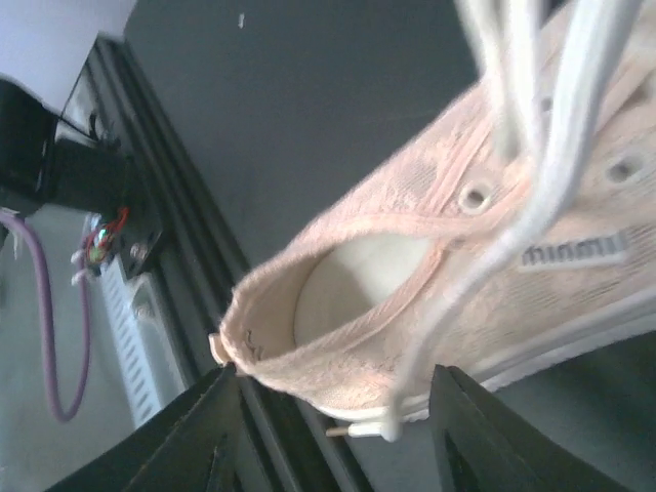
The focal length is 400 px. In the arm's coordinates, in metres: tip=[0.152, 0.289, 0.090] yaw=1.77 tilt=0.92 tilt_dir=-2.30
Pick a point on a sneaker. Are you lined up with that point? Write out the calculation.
Sneaker: pixel (322, 322)
Going straight down, the gripper lands at: (407, 377)
Gap right in the picture ≈ -0.044 m
Gap up in the picture ≈ 0.019 m
Picture right, in the arm's axes = (cos(yaw), sin(yaw)) = (cos(1.77), sin(1.77)) = (-0.198, 0.980)
Picture up, in the arm's axes = (-sin(yaw), cos(yaw)) = (-0.980, -0.198)
Move = gap right × picture right + gap up × picture up = -0.044 × (-0.198, 0.980) + 0.019 × (-0.980, -0.198) = (-0.010, -0.047) m
Goal = tip + move = (0.152, 0.289) + (-0.010, -0.047) = (0.142, 0.242) m
Distance to move = √((-0.010)² + (-0.047)²) = 0.048 m
Lined up (within 0.02 m)? 0.048 ≥ 0.02, so no
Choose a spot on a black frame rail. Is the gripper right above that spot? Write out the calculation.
Black frame rail: pixel (285, 453)
Going straight down, the gripper lands at: (407, 377)
Gap right in the picture ≈ -0.100 m
Gap up in the picture ≈ -0.046 m
Picture right, in the arm's axes = (cos(yaw), sin(yaw)) = (cos(1.77), sin(1.77)) = (-0.198, 0.980)
Picture up, in the arm's axes = (-sin(yaw), cos(yaw)) = (-0.980, -0.198)
Move = gap right × picture right + gap up × picture up = -0.100 × (-0.198, 0.980) + (-0.046) × (-0.980, -0.198) = (0.065, -0.089) m
Goal = tip + move = (0.152, 0.289) + (0.065, -0.089) = (0.217, 0.200) m
Distance to move = √(0.065² + (-0.089)²) = 0.110 m
Lined up (within 0.02 m)? 0.110 ≥ 0.02, so no
